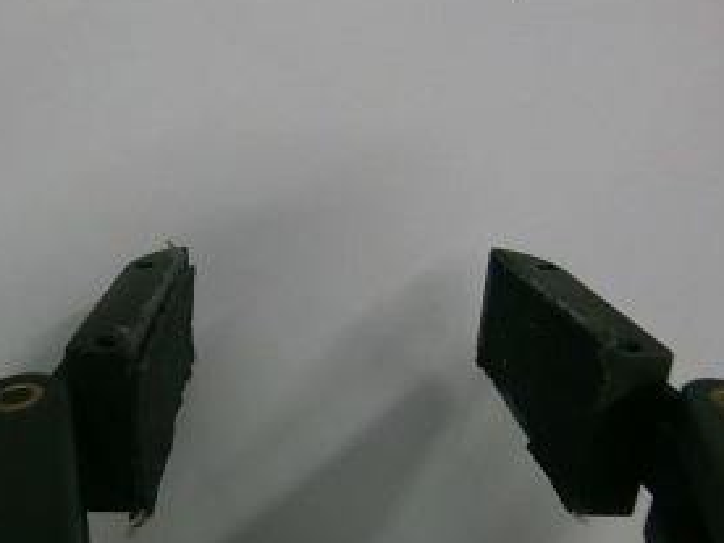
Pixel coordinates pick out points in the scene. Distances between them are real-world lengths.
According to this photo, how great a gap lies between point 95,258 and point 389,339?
6.5cm

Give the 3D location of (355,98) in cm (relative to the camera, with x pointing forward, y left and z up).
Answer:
(15.0, 0.2, 4.6)

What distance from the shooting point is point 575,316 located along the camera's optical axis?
0.252ft

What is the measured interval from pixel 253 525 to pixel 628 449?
0.207 ft

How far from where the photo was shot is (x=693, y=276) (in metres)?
0.14

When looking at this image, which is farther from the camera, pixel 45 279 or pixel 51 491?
pixel 45 279

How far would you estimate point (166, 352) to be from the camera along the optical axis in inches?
3.03

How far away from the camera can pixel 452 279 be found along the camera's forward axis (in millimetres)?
132

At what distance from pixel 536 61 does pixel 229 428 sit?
0.433ft

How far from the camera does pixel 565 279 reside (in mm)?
87

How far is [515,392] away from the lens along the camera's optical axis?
0.290ft

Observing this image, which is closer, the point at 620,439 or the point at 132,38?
the point at 620,439

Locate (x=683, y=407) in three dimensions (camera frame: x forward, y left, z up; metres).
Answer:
(0.068, -0.035, -0.015)

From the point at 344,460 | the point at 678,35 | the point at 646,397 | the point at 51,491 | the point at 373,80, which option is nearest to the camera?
the point at 51,491

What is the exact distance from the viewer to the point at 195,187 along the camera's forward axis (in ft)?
0.42

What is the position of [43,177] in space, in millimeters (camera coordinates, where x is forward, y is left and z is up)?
(122, 73, 22)

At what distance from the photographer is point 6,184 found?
0.12 metres

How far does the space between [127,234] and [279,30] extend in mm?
75

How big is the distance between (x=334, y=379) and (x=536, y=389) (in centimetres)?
4.5

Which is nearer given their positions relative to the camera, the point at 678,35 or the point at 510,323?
the point at 510,323

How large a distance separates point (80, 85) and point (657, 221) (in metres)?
0.15

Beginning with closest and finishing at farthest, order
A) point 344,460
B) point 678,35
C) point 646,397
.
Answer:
point 646,397
point 344,460
point 678,35

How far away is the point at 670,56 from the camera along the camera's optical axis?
0.589ft
